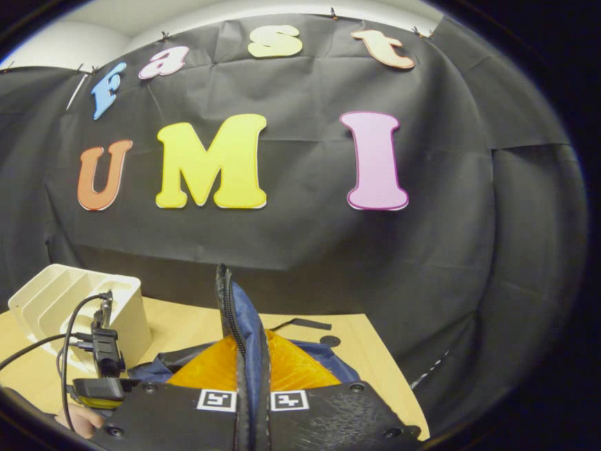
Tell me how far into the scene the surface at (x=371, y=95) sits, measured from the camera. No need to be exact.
54 centimeters

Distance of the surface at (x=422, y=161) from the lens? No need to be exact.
54 centimeters

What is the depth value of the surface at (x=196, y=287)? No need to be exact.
60 centimeters

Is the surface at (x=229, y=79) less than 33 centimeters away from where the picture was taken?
No

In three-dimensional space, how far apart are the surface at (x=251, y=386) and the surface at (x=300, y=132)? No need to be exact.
61 centimeters

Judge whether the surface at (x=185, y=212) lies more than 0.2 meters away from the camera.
Yes

